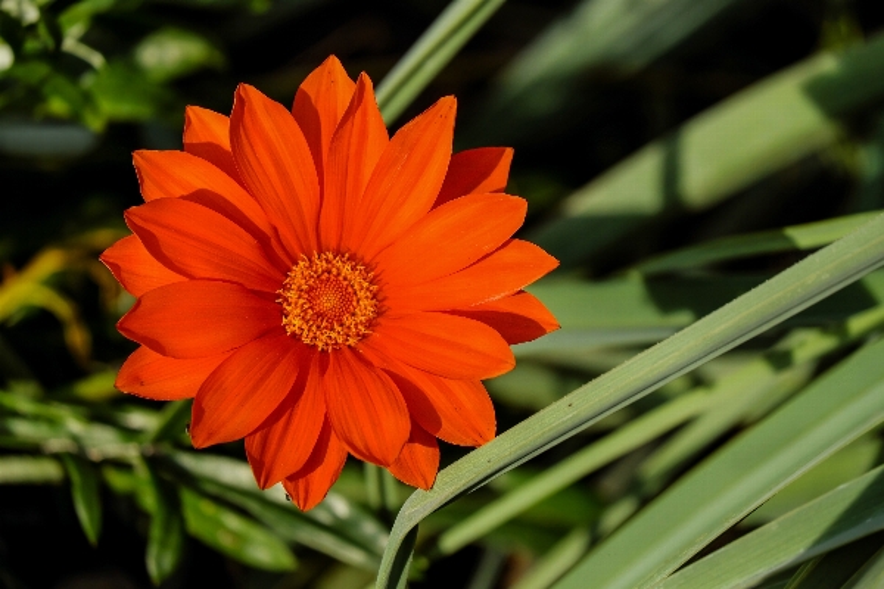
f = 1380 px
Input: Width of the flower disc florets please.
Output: 0.02 metres
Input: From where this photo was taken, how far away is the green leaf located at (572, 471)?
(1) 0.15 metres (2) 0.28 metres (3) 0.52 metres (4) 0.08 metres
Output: (2) 0.28 metres
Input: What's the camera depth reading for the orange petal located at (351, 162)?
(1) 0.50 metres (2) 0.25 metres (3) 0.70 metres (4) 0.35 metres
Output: (2) 0.25 metres
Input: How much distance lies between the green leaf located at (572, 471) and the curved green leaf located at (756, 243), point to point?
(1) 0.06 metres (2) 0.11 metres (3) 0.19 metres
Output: (1) 0.06 metres
